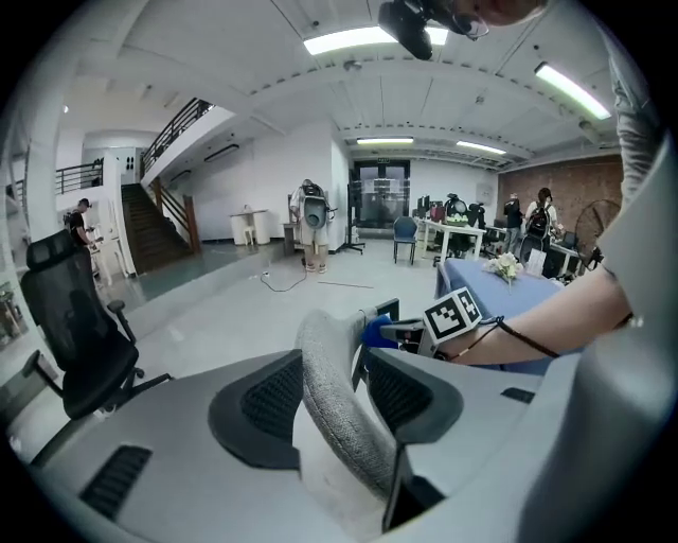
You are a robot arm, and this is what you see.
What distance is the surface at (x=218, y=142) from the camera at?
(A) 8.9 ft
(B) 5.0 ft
A
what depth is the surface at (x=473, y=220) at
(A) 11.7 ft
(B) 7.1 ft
B
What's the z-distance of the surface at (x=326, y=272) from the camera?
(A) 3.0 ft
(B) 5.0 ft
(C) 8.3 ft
C
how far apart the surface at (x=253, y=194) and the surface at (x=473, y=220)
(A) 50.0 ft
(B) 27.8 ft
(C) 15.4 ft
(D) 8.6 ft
C
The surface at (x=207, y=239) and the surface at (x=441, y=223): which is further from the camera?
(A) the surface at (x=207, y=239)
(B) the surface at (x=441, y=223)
A
